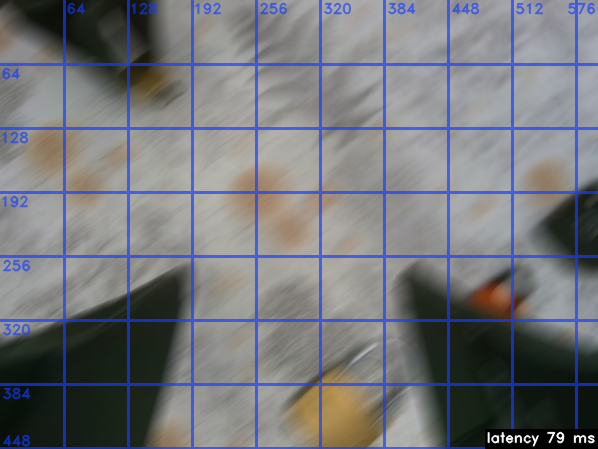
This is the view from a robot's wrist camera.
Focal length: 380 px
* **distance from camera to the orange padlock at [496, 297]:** 31.4 cm
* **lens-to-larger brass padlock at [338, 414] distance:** 29.6 cm
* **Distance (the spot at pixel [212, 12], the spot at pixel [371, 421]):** 36.9 cm
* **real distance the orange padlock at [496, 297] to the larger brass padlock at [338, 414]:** 16.1 cm
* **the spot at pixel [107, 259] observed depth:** 30.5 cm
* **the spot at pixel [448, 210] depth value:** 33.6 cm
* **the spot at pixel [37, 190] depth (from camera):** 30.4 cm
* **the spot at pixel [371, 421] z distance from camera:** 29.8 cm
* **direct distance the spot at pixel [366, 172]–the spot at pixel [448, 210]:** 8.1 cm
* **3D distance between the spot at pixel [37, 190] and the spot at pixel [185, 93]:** 14.4 cm
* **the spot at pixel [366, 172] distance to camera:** 33.2 cm
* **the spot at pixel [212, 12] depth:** 33.1 cm
